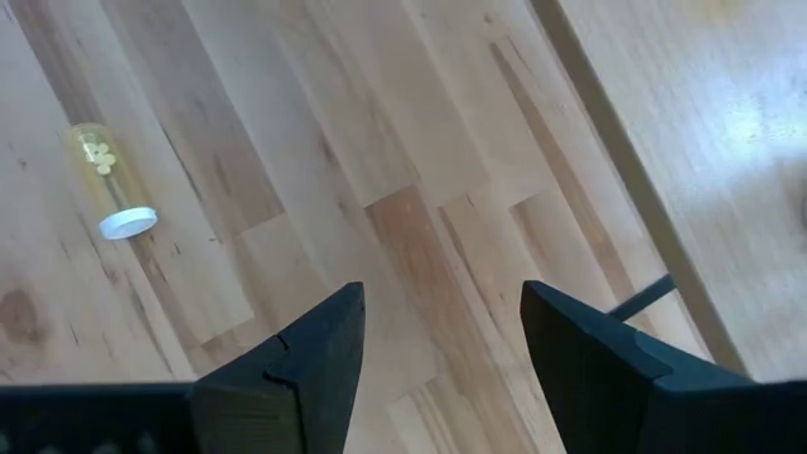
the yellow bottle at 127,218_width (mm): 27
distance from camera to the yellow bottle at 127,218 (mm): 220
